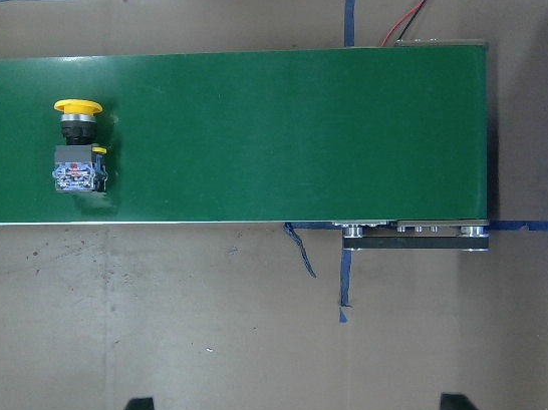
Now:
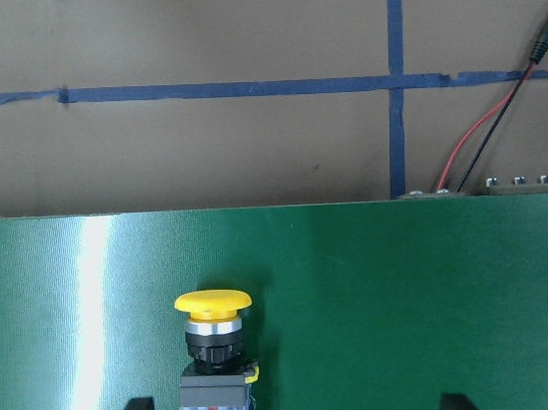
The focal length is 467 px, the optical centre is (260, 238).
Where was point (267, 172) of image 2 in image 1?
[262, 48]
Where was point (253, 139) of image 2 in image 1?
[253, 25]
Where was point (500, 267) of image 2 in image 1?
[400, 90]
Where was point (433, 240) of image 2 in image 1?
[361, 73]
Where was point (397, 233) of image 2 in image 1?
[340, 69]
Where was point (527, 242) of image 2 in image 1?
[417, 75]
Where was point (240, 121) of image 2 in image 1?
[245, 13]
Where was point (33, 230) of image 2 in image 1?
[115, 64]
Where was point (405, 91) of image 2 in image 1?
out of view
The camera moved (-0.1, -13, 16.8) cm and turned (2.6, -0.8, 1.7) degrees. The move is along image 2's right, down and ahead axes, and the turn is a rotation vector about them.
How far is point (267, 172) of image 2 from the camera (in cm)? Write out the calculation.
Match in image 1: (262, 48)
Lens distortion: small
Corrected for the turn = (262, 48) rotated by (-2.6, 0.8, -1.7) degrees = (263, 72)
Disparity in y = 72 − 172 = -100 px
Pixels from centre = 72 − 238 = -166 px
Depth = (focal length × move down − pixels from centre × move ahead) ÷ disparity = (467 × (-13) − (-166) × 16.8) ÷ (-100) = (-6071 − (-2788.8)) ÷ (-100) = -3282.2 ÷ (-100) = 32.8 cm
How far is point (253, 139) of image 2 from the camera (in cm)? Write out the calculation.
Match in image 1: (253, 25)
Lens distortion: small
Corrected for the turn = (253, 25) rotated by (-2.6, 0.8, -1.7) degrees = (254, 50)
Disparity in y = 50 − 139 = -89 px
Pixels from centre = 50 − 238 = -188 px
Depth = (focal length × move down − pixels from centre × move ahead) ÷ disparity = (467 × (-13) − (-188) × 16.8) ÷ (-89) = (-6071 − (-3158.4)) ÷ (-89) = -2912.6 ÷ (-89) = 32.7 cm
